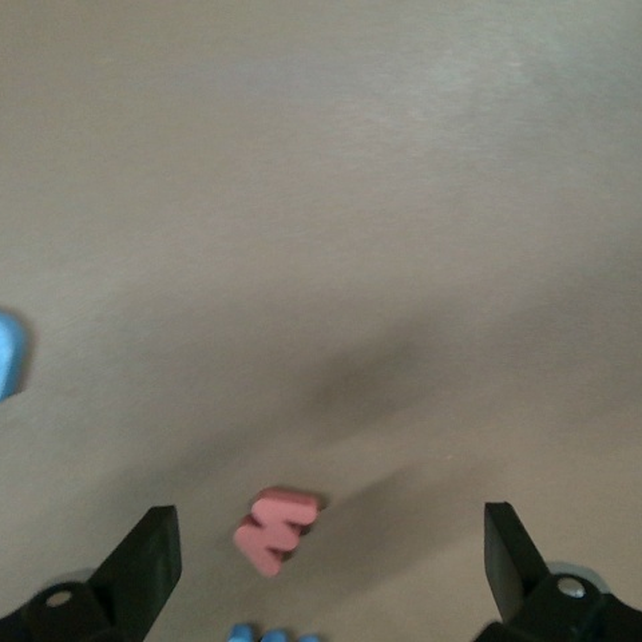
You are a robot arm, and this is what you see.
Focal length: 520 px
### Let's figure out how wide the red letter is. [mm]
24 millimetres.

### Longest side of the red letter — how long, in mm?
35 millimetres.

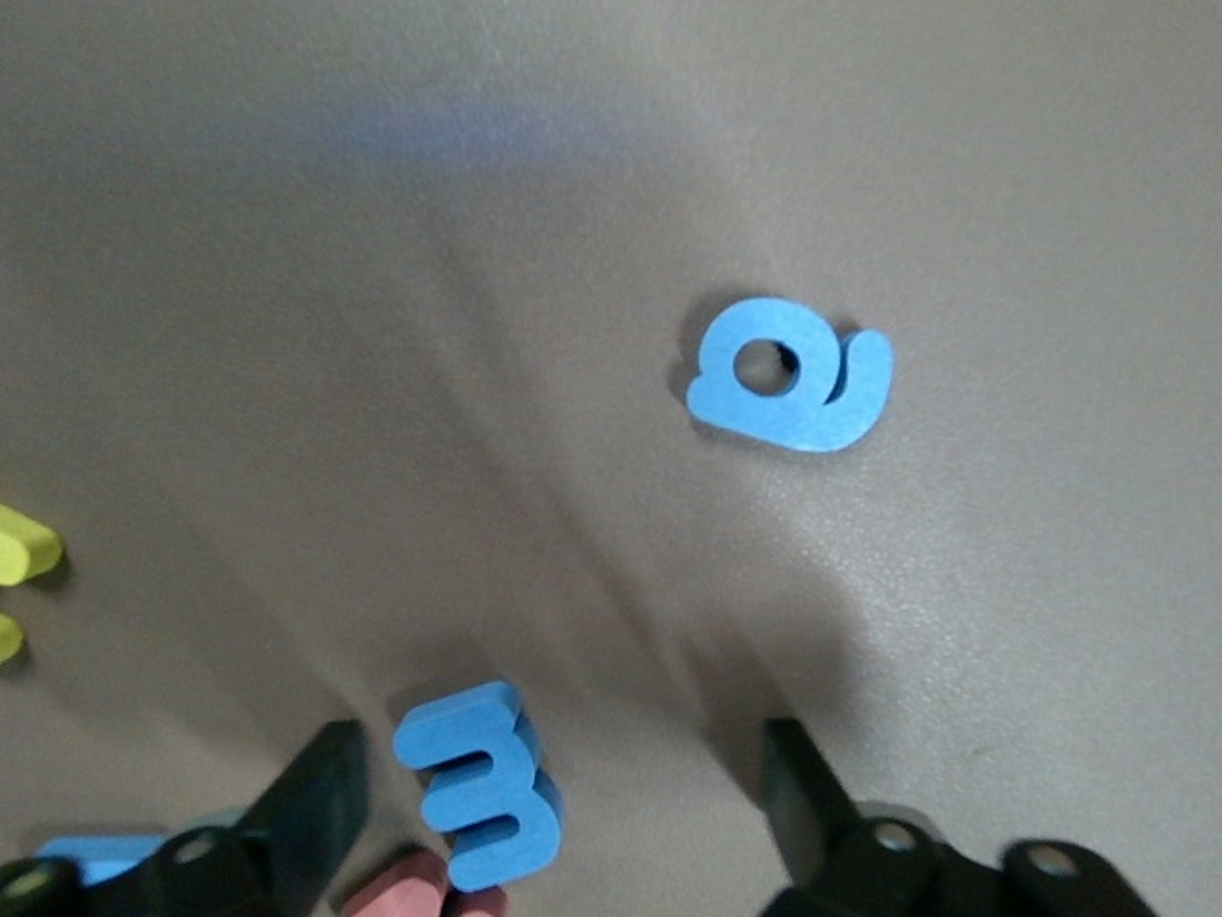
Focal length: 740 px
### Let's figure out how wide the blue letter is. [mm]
25 millimetres.

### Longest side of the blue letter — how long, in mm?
38 millimetres.

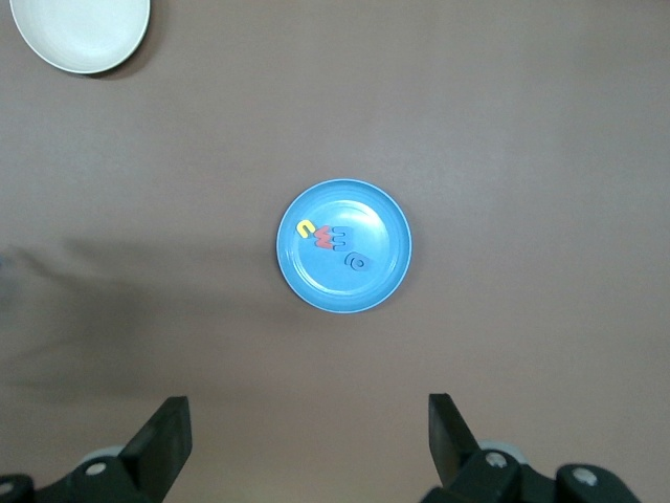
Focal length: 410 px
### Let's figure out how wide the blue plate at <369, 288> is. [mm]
197 millimetres.

